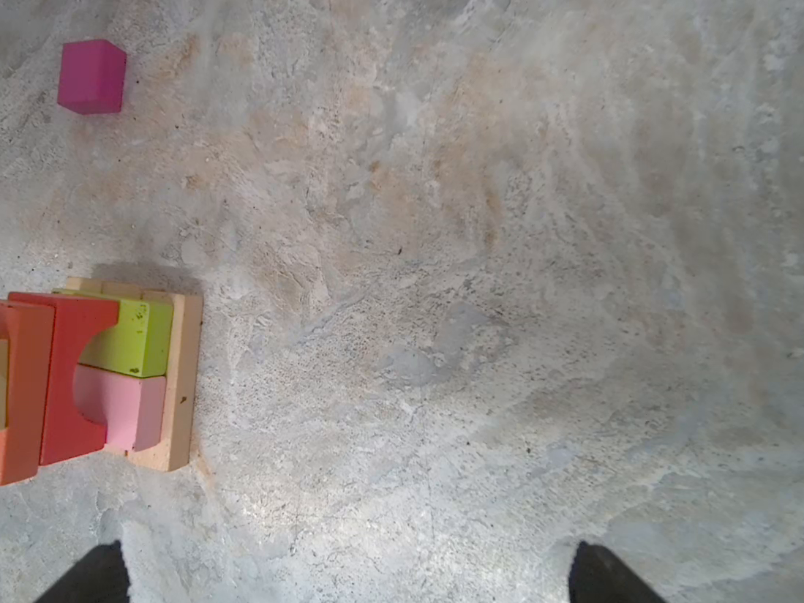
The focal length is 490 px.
**If the goal is to get the pink brick at (x=131, y=417) farther from the photo's vertical midline, should I tap its left or right side?
1. right
2. left**
1

**If the robot collected items in top-down order as shown in the photo, which of the magenta cube at (x=90, y=77) or the lime-green brick at (x=144, y=337) would be collected earlier?
1. the lime-green brick
2. the magenta cube**
2

**Would shoving the orange brick at (x=27, y=397) rightward bring it closer to the middle of the picture?
1. no
2. yes**
2

**Are both of these false from the camera's view: 'the lime-green brick at (x=144, y=337) is right of the gripper' and 'the gripper is left of the lime-green brick at (x=144, y=337)'?
1. yes
2. no**
1

